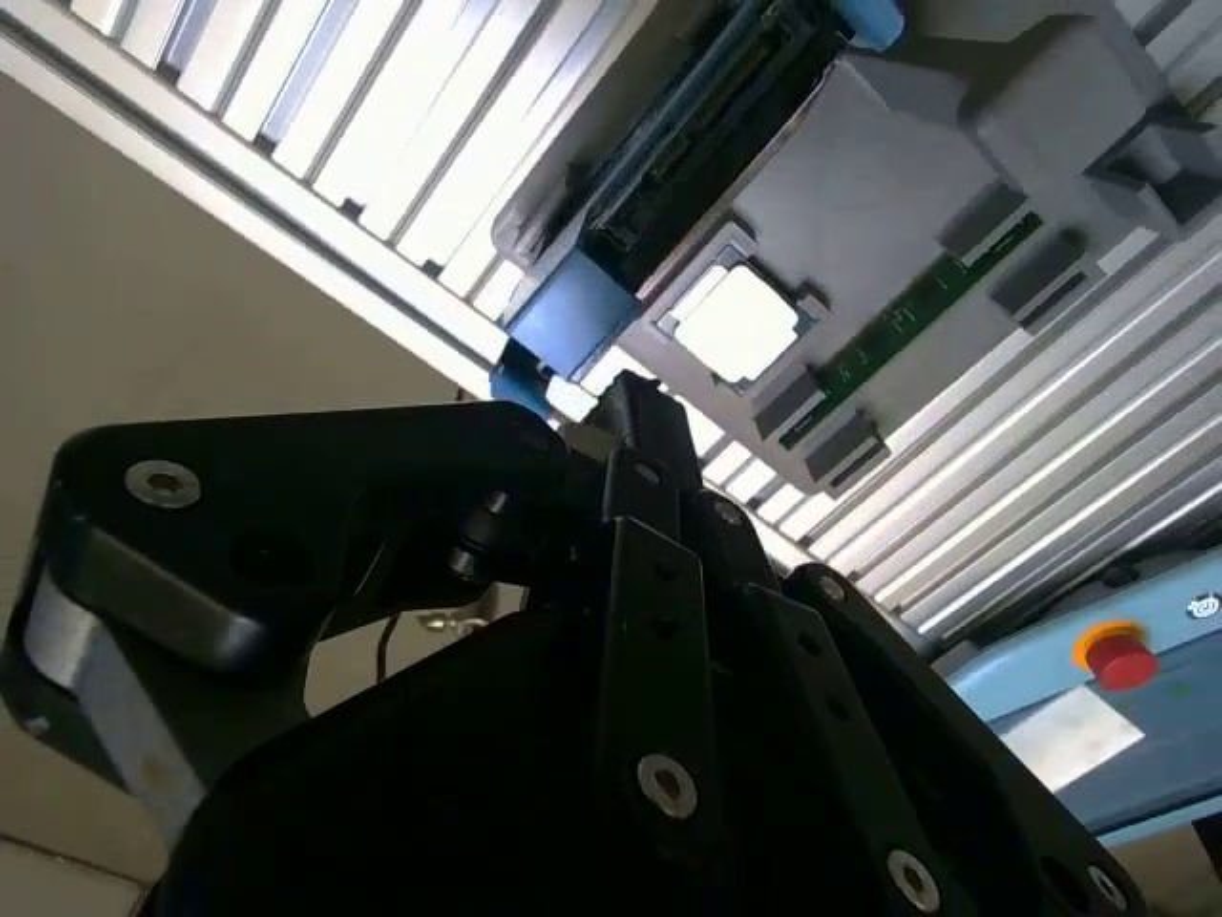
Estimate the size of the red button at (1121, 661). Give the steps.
Physical size ≈ 2.7 cm
Endpoints: (1098, 677), (1144, 647)
Size in pixels = √((1144 - 1098)² + (677 - 647)²) = 55 px
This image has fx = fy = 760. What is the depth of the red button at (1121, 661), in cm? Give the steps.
Distance = focal length · physical size / size in pixels = 760 · 2.7 / 55 = 37.3 cm
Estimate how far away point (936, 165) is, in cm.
29.7
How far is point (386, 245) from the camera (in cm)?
32.7
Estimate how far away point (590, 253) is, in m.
0.17
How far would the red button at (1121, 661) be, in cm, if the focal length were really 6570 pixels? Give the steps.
Distance = focal length · physical size / size in pixels = 6570 · 2.7 / 55 = 322.5 cm
